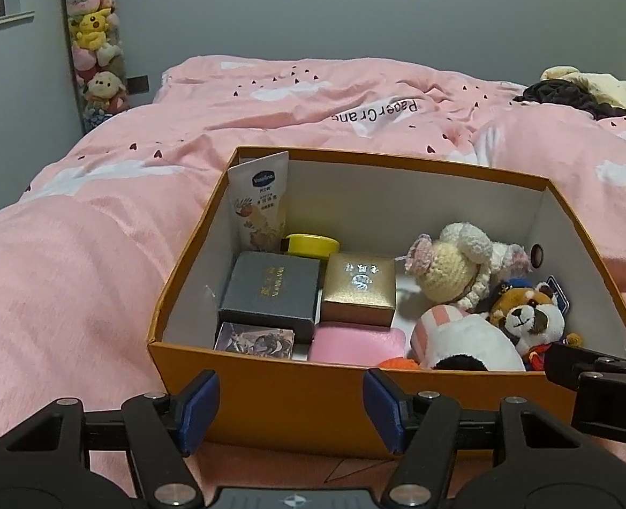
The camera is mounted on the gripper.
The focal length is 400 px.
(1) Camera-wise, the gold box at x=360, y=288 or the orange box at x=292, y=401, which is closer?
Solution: the orange box
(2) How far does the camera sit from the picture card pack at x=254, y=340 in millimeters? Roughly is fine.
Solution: 292mm
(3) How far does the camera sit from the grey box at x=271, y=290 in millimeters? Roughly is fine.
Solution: 318mm
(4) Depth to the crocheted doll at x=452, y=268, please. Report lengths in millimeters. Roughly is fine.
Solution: 315mm
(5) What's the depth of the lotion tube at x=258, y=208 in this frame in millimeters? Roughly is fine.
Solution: 344mm
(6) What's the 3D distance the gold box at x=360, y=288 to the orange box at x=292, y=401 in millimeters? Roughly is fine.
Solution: 134mm
